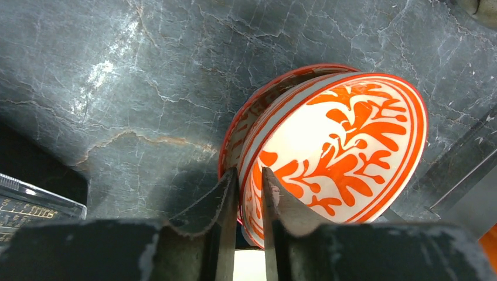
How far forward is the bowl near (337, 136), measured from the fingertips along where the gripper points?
1.2 in
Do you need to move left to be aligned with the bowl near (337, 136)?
nope
